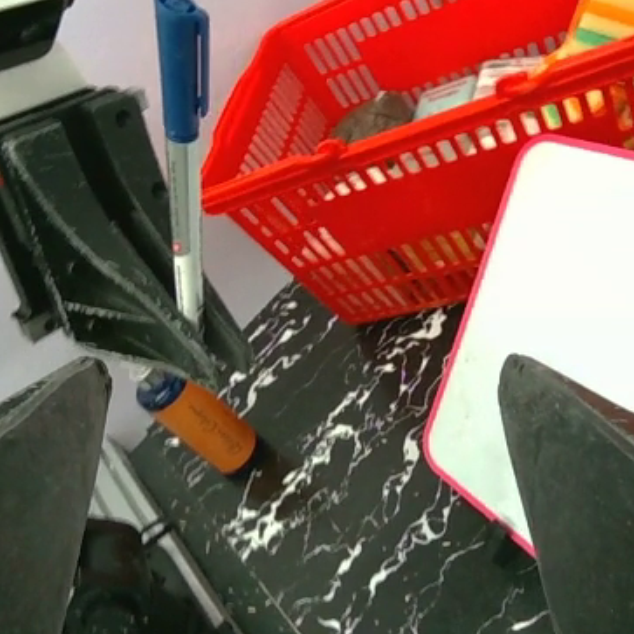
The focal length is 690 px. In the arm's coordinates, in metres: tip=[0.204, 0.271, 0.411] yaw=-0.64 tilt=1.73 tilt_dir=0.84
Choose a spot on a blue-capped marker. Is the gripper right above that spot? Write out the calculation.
Blue-capped marker: at (182, 21)
Going straight down, the gripper lands: below the image
Gap right in the image ~ -0.002 m
Gap up in the image ~ 0.083 m
Image right, in the arm's axes = (cos(yaw), sin(yaw)) = (cos(-0.64), sin(-0.64)) = (0.802, -0.597)
Image up, in the arm's axes = (-sin(yaw), cos(yaw)) = (0.597, 0.802)
Move = gap right * image right + gap up * image up = -0.002 * (0.802, -0.597) + 0.083 * (0.597, 0.802) = (0.048, 0.068) m
Target = tip + move = (0.204, 0.271) + (0.048, 0.068) = (0.252, 0.339) m
Length of the move = sqrt(0.048**2 + 0.068**2) = 0.083 m
Lined up (within 0.02 m)? 0.083 >= 0.02, so no
